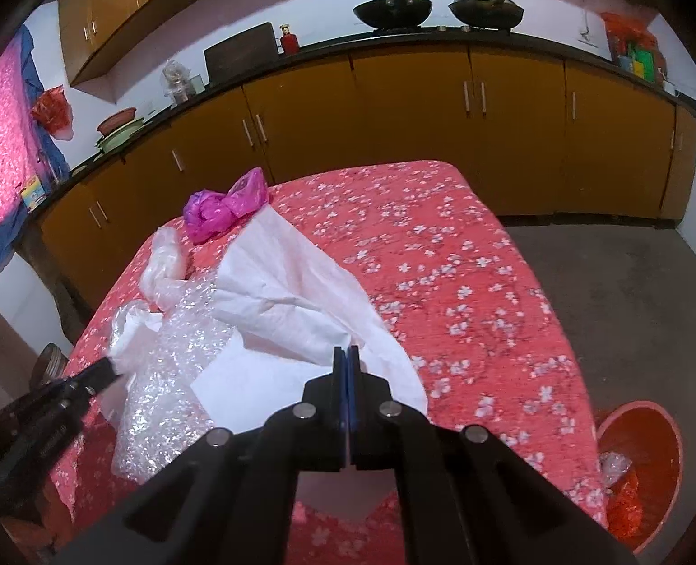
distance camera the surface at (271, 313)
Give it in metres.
0.128 metres

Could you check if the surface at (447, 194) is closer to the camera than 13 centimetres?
no

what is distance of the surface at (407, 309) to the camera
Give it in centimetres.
19.3 centimetres

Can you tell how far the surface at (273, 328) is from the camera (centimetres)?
13.0 centimetres

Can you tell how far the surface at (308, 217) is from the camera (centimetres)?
32.5 centimetres

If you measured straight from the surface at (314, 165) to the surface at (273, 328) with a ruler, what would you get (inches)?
37.1 inches

